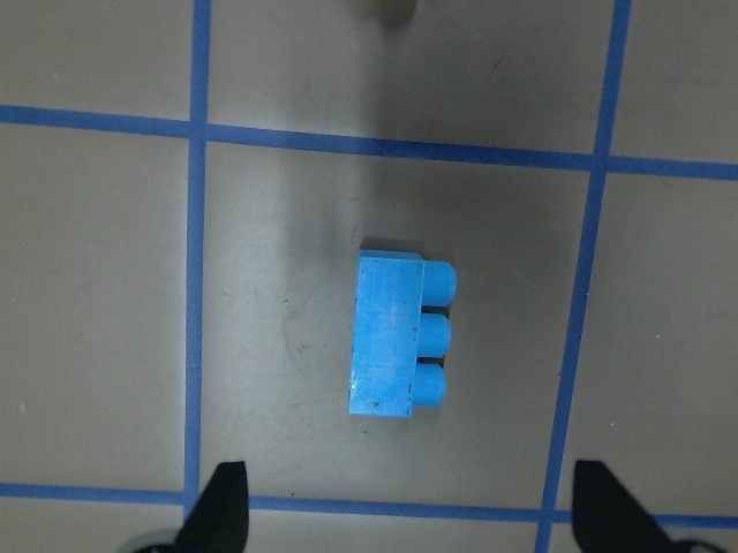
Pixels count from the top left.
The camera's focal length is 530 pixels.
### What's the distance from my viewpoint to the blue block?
Approximately 12.2 inches

